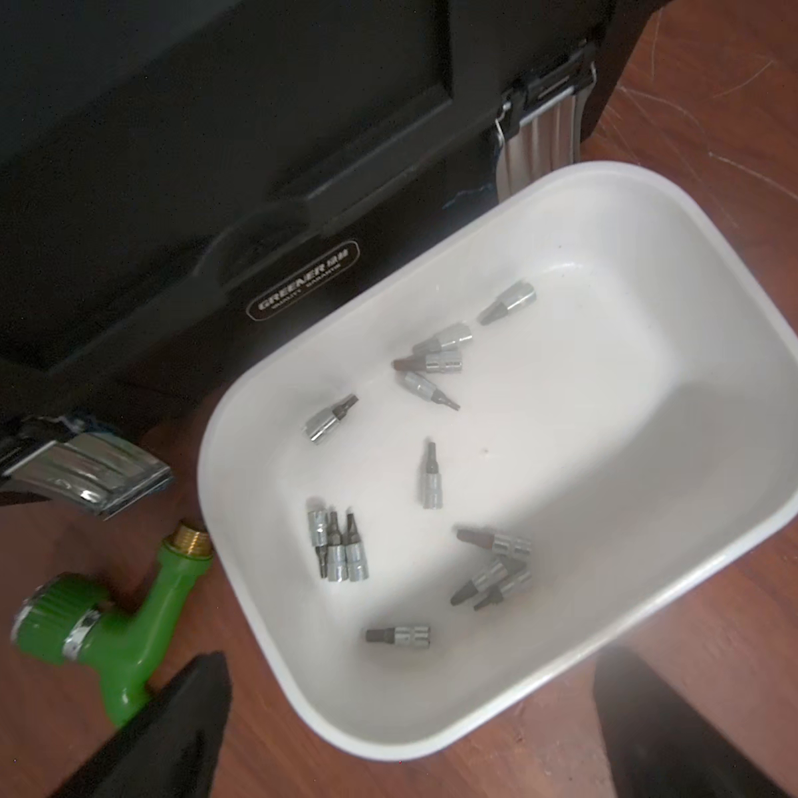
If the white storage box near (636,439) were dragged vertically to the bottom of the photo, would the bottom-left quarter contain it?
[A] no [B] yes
A

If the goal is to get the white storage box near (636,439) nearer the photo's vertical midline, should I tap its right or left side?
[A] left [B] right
B

